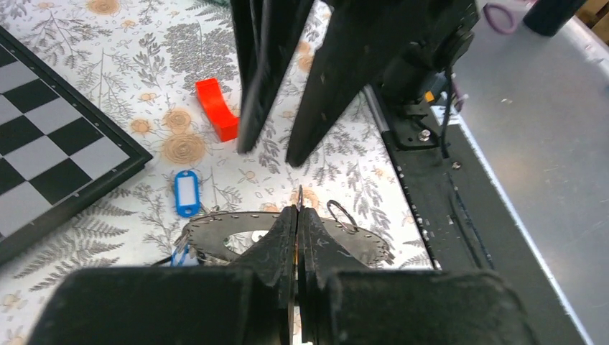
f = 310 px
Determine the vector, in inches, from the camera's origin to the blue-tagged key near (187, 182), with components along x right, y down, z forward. -4.6, 0.3, 11.8
